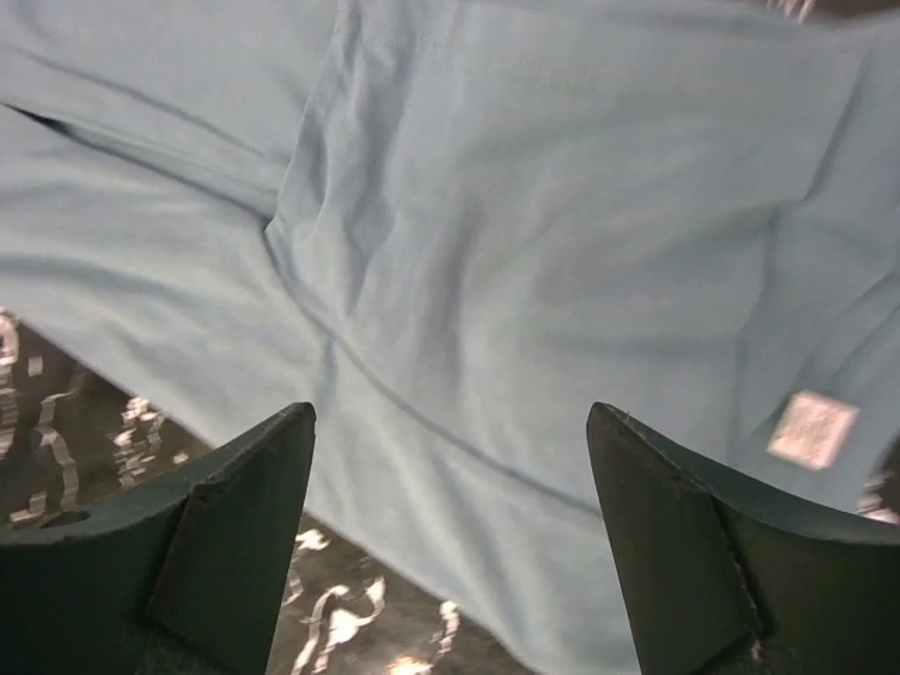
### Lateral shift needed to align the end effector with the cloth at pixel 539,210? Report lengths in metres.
That's 0.036 metres to the right.

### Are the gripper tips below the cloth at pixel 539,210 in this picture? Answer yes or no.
Yes.

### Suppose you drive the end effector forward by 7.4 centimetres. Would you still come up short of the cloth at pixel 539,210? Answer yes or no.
Yes.

